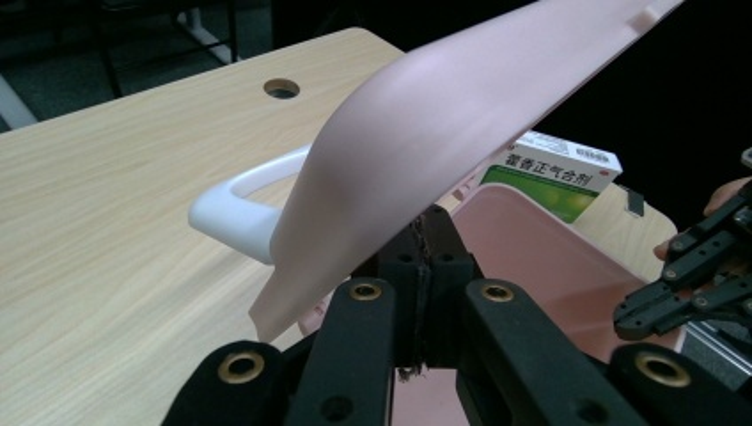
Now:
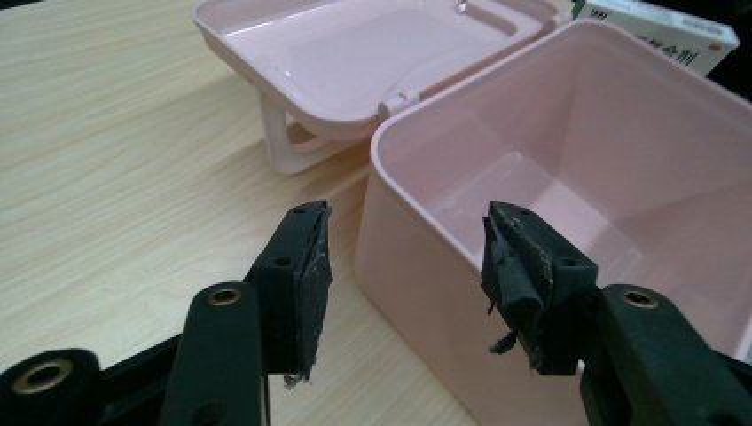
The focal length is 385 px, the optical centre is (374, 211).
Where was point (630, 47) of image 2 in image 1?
[527, 206]
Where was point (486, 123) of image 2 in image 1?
hidden
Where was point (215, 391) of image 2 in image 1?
on the gripper
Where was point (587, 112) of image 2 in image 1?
[501, 250]
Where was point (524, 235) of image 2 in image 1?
on the gripper
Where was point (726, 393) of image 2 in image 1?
on the gripper
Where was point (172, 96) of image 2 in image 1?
[108, 242]
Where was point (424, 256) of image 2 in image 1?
out of view
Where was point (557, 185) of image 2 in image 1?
hidden
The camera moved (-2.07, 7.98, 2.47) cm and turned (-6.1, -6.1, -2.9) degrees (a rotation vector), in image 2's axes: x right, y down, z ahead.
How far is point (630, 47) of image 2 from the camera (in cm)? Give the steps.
In image 1: (527, 206)
Lens distortion: small
Corrected for the turn = (527, 206) rotated by (6.1, 6.1, 2.9) degrees = (579, 173)
Parallax in y = 173 − 47 = 126 px
Pixels from centre = 173 − 211 = -38 px
Depth = (focal length × move down − pixels from centre × move ahead) ÷ parallax = (385 × 7.98 − (-38) × 2.47) ÷ 126 = (3072.3 − (-93.86)) ÷ 126 = 3166.16 ÷ 126 = 25.1 cm
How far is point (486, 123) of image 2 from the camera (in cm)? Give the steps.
In image 1: hidden, so can't triangulate
Estimated depth ≈ 26.1 cm
